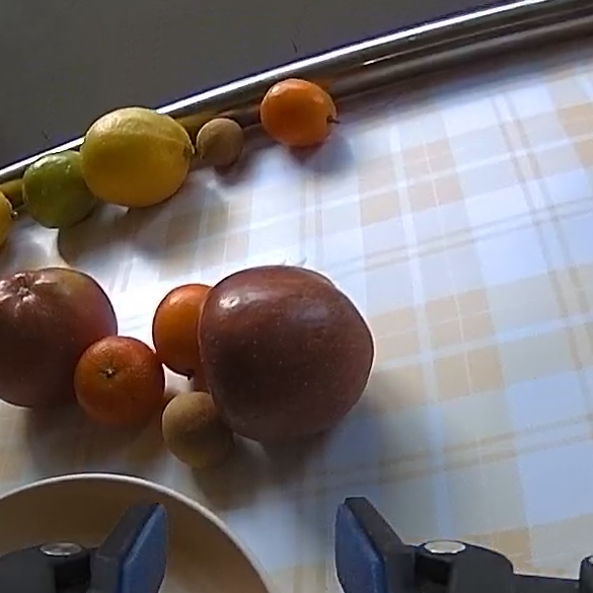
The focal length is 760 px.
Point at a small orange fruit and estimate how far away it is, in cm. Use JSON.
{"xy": [296, 109], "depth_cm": 38.6}
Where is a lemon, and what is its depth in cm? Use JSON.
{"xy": [138, 151], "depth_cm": 39.6}
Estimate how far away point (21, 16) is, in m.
1.416
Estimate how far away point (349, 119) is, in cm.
40.5
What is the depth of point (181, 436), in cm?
28.3
